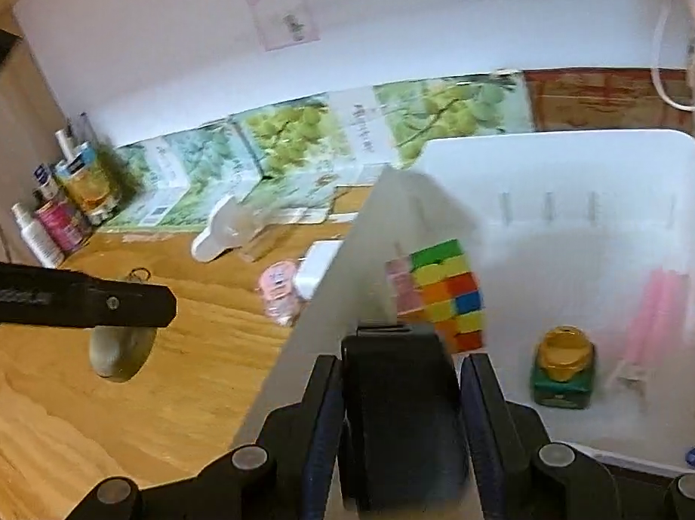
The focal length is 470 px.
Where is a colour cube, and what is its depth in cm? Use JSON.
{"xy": [443, 292], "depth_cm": 29.1}
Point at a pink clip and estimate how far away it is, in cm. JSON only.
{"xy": [654, 319], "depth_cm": 27.3}
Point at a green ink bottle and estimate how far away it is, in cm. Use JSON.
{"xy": [564, 368], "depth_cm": 24.2}
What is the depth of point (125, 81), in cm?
57.1
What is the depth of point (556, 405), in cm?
25.9
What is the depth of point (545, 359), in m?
0.251
